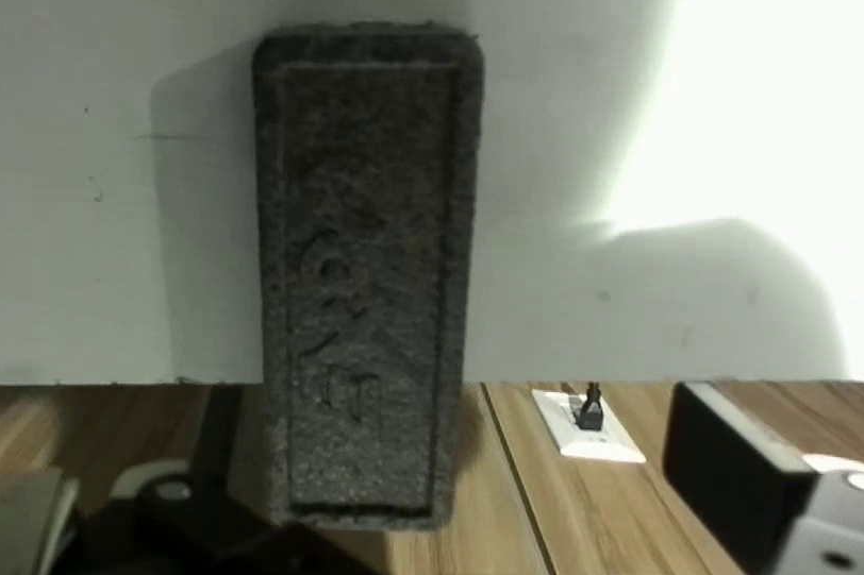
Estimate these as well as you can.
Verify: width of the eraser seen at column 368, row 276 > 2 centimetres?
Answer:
Yes.
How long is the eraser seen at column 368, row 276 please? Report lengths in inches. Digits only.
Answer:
4.5
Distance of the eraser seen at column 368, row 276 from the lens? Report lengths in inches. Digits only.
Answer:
6.6
